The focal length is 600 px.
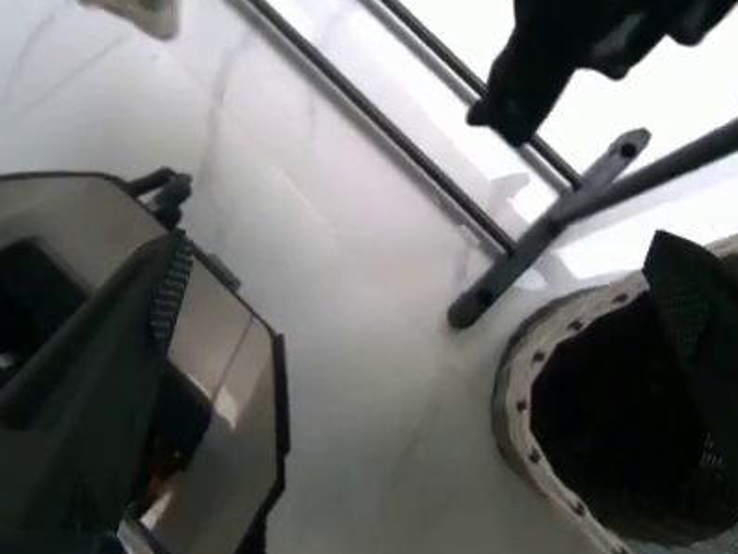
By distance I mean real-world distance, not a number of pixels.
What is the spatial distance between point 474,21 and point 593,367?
53.5cm

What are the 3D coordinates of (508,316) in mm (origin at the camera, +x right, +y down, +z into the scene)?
(201, 57, 867)

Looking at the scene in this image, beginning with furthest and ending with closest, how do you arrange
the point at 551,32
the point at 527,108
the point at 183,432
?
the point at 183,432 > the point at 527,108 > the point at 551,32

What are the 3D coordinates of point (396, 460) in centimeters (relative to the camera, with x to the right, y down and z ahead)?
(3.9, 25.4, 84.3)

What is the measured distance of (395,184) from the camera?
0.87m

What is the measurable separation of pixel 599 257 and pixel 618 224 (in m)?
0.06

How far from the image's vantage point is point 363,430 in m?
0.84

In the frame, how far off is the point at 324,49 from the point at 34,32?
0.41 meters

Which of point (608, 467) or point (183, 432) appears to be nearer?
point (183, 432)

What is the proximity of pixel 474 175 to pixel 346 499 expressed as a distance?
1.609ft

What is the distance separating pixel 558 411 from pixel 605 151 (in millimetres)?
385

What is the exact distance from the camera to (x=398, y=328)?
33.69 inches

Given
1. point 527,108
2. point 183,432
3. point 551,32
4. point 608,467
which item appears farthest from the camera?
point 608,467

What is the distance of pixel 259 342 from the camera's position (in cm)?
60.6

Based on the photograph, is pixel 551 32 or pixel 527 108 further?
pixel 527 108

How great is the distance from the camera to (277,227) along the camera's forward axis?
85.2cm

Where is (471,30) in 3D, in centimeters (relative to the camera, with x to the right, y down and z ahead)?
(15.4, -36.9, 89.2)

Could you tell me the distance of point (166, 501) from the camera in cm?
59.7

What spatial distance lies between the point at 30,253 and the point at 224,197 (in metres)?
0.31

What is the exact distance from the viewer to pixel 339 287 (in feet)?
2.80

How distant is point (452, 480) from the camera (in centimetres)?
84.6

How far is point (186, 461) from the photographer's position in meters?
0.60

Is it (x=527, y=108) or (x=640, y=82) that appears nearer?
(x=527, y=108)
